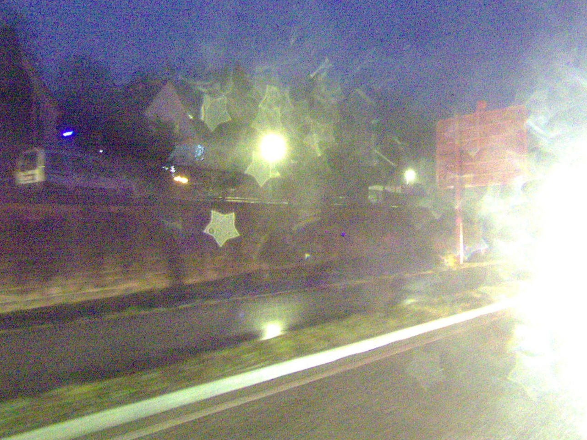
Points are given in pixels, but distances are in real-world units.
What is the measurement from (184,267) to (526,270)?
10090mm

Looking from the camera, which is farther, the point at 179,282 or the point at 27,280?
the point at 179,282

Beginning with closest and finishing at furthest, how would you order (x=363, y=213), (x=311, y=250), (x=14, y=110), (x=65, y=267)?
(x=65, y=267)
(x=311, y=250)
(x=363, y=213)
(x=14, y=110)

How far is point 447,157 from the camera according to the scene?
17.6 meters

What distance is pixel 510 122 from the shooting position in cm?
1606

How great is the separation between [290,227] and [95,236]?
376 inches

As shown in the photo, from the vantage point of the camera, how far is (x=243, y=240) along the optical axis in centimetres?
1526

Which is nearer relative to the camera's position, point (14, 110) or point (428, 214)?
point (14, 110)

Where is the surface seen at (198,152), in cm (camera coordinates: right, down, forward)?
(-828, -564, 3887)

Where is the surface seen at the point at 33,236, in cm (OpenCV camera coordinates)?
(-518, 31, 867)

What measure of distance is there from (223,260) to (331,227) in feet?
29.1

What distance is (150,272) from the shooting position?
1137 centimetres

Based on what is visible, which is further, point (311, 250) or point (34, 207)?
point (311, 250)

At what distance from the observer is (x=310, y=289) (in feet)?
31.7

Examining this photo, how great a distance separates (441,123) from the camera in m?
17.7

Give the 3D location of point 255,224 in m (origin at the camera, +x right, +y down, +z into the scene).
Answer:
(-1.37, 0.15, 16.15)

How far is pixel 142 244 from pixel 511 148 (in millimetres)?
12469

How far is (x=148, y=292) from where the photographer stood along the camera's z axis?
36.1 feet

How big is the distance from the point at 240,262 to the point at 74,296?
6386 millimetres

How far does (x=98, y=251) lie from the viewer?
9.98m

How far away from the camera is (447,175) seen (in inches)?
690

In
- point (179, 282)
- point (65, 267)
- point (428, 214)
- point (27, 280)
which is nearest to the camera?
point (27, 280)

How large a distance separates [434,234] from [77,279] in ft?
115
